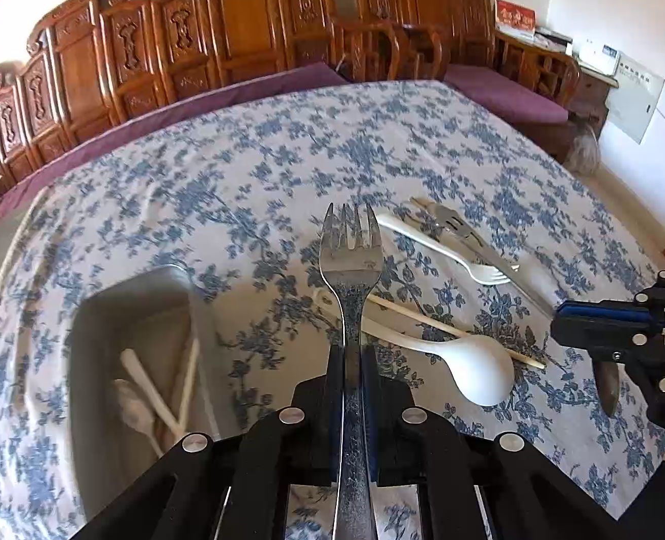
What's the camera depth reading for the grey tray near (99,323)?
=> 0.219 meters
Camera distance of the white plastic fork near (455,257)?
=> 0.279 meters
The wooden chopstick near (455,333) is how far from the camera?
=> 0.233 meters
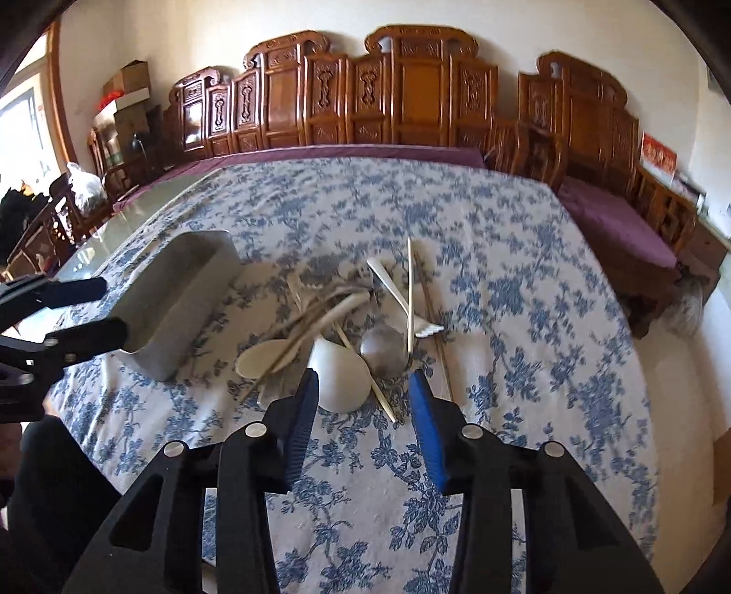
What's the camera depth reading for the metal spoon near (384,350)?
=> 0.262 meters
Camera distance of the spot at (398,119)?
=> 1.087 meters
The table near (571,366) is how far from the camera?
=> 0.233 meters
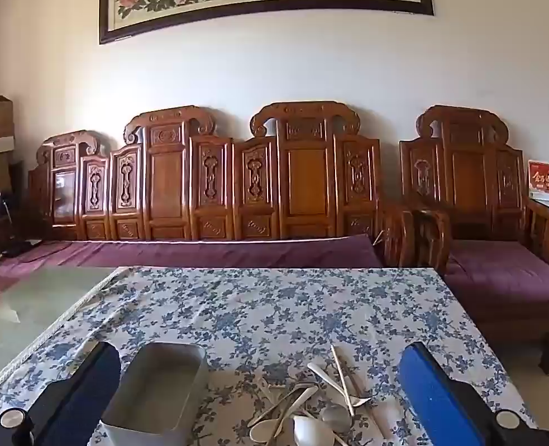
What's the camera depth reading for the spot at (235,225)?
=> 1.671 meters
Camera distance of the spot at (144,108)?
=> 1.730 meters
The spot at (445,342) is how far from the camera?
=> 0.603 meters
